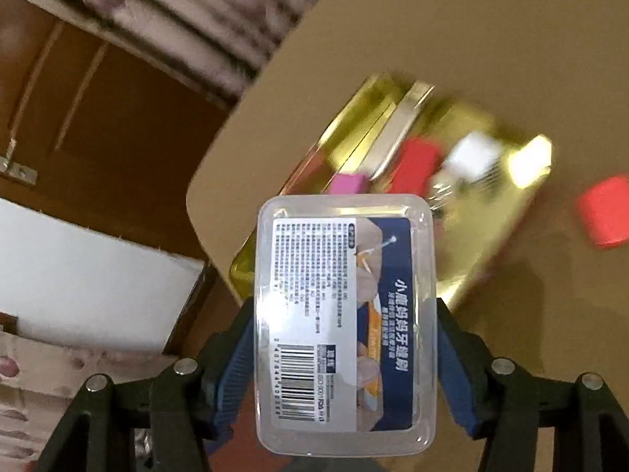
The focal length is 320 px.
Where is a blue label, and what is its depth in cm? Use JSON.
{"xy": [344, 320], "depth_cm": 9.9}
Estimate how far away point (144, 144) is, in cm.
76.6
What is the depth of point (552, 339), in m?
0.188
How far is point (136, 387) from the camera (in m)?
0.067
